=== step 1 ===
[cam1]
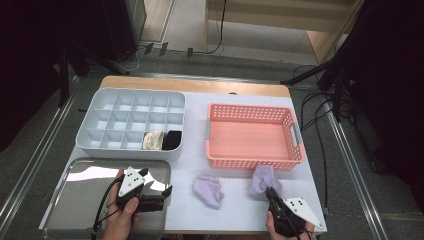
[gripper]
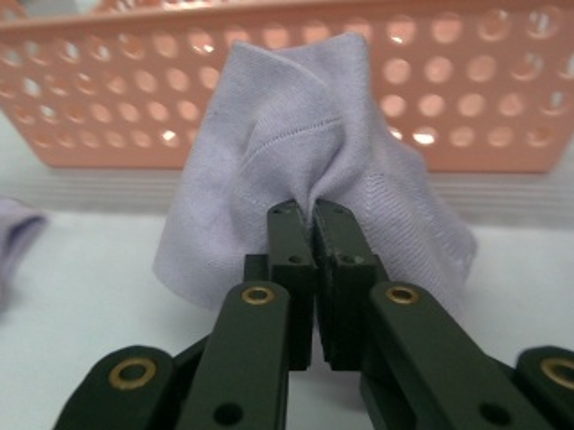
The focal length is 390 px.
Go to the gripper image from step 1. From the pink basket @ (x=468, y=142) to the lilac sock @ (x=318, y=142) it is 9.4 centimeters.
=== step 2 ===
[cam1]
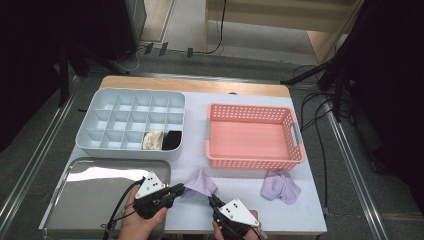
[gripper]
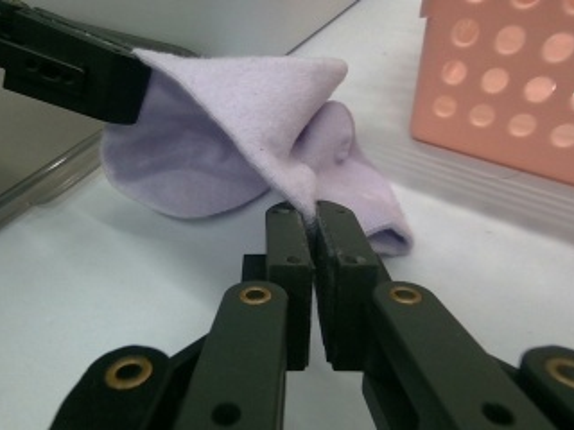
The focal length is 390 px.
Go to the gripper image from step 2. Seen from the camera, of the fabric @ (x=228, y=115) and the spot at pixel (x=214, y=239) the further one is the spot at pixel (x=214, y=239).
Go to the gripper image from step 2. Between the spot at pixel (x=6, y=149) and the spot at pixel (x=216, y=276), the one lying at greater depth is the spot at pixel (x=6, y=149).
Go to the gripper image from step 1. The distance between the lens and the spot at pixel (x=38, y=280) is 16.6 centimeters.
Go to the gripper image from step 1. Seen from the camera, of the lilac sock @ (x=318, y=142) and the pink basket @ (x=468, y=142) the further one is the pink basket.
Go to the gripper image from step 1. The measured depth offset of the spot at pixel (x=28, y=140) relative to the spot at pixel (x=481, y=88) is 5.7 centimeters.
